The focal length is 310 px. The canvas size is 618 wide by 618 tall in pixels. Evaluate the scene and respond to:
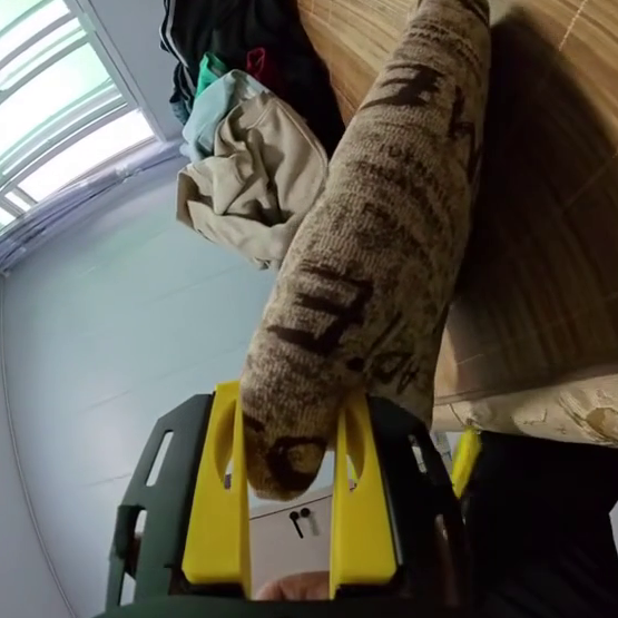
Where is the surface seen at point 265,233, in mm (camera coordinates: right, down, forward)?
(-85, -155, 630)

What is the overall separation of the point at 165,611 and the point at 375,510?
0.173ft

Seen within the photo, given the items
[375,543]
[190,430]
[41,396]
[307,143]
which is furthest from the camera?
[41,396]

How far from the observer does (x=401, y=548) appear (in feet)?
0.175

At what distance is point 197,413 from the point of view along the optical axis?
0.306 feet

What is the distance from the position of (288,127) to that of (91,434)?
1885 mm

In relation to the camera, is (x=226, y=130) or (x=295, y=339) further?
(x=226, y=130)

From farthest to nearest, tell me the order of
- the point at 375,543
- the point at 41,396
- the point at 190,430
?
the point at 41,396 > the point at 190,430 > the point at 375,543

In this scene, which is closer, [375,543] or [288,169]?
[375,543]

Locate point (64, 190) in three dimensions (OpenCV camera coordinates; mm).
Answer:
(-1637, -948, 1743)

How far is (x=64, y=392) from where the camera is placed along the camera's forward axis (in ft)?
5.082

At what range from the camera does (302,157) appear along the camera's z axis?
1.805 feet

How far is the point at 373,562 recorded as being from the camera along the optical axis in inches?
1.99

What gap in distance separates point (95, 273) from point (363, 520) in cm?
222.6

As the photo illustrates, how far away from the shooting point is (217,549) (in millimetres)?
52

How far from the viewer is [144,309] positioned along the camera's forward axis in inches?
67.14

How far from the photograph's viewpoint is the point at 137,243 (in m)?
1.817

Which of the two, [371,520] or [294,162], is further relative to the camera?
[294,162]

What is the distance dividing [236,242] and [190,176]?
0.733 feet

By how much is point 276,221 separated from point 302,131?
8.03 inches

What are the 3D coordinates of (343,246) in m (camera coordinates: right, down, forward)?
(0.012, -0.022, 0.111)

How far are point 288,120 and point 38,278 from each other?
2.271 m

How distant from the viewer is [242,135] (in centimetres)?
55.3
